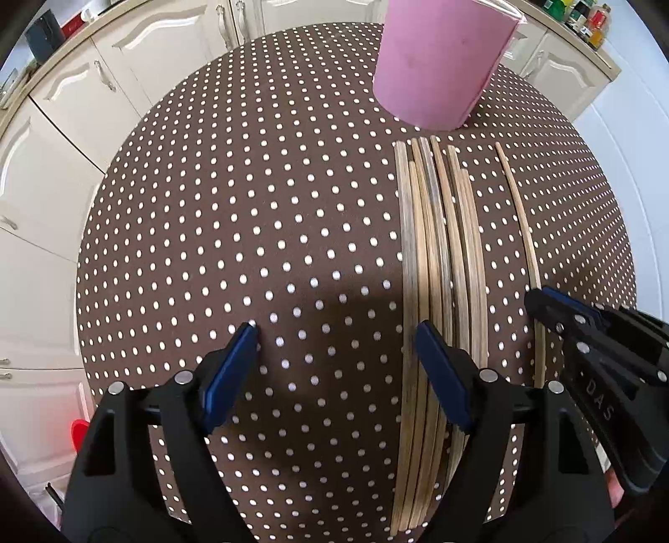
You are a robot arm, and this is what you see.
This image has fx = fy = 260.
Is the spot at <327, 419> set back farther from the camera than the spot at <330, 213>? Write 1 for yes and 0 for no. 0
which one closer to camera, the spot at <547, 324> or the spot at <288, 75>? the spot at <547, 324>
How much distance separates the camera from the spot at <484, 308>? Write numbers in words. thirteen centimetres
What's the distance from my viewpoint to the spot at <327, 334>? Write numbers in words. twelve centimetres
depth from camera for the spot at <338, 257>
Write numbers in words. thirteen centimetres
